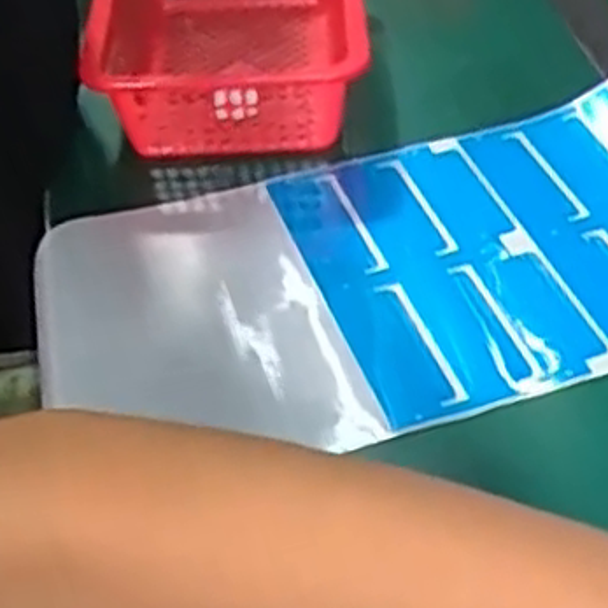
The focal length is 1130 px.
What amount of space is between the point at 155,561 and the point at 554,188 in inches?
14.77

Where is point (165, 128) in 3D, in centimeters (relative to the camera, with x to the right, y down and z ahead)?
(-7.2, -9.1, 60.4)

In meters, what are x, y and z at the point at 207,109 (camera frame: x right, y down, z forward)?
(-0.049, -0.099, 0.588)

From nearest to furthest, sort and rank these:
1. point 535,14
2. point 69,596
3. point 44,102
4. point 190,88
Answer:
point 69,596, point 190,88, point 44,102, point 535,14

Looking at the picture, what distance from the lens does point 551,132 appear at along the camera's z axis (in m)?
0.64

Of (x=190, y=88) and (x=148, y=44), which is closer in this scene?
(x=190, y=88)

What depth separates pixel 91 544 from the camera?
0.977 feet

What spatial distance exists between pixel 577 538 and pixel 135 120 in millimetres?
359

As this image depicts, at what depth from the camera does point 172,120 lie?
23.42 inches

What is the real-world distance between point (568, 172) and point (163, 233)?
221 mm

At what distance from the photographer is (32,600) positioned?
30.1cm

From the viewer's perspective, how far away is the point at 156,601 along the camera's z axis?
0.992 feet

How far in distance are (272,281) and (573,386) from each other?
0.497ft

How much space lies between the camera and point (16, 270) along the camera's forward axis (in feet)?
2.39

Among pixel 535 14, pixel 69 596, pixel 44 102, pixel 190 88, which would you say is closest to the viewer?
pixel 69 596

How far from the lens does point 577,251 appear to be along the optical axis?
57.0 cm

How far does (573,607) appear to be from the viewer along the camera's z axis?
29.0 centimetres

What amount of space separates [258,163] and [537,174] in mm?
151

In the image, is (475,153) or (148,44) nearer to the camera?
(475,153)

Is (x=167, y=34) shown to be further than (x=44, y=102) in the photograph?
Yes

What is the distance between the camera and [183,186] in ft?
1.97

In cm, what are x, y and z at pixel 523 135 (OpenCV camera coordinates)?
(12.3, -9.4, 63.1)

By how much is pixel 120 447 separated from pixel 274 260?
244 millimetres
